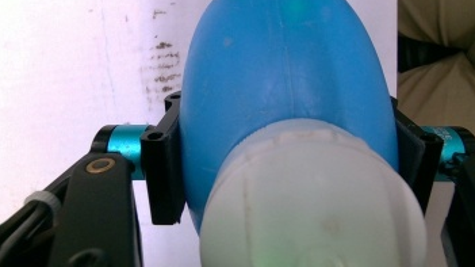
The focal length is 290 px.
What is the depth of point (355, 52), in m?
0.090
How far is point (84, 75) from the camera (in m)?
0.314
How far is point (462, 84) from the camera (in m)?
0.421
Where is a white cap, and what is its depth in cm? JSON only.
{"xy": [311, 205], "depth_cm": 5.6}
